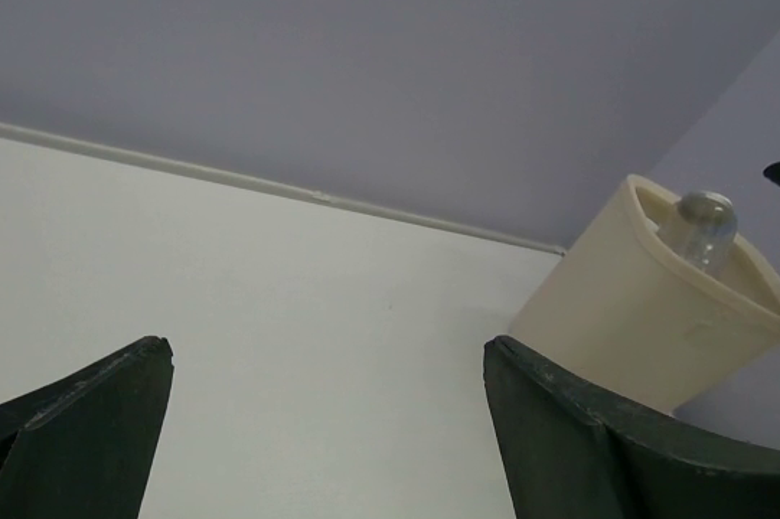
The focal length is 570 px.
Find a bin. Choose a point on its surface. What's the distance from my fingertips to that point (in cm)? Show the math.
Where the fingertips would meet: at (327, 345), depth ≈ 14.9 cm
Bin: at (635, 319), depth ≈ 57.9 cm
Ahead = object depth − fingertip depth = 57.9 − 14.9 = 43.0 cm
Right of the fingertips ≈ 30.0 cm
Down from the fingertips ≈ 2.1 cm
Total distance = √(ahead² + right² + down²) = √(43.0² + 30.0² + 2.1²) = 52.5 cm
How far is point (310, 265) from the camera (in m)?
0.72
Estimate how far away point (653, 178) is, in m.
0.99
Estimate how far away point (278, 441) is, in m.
0.52
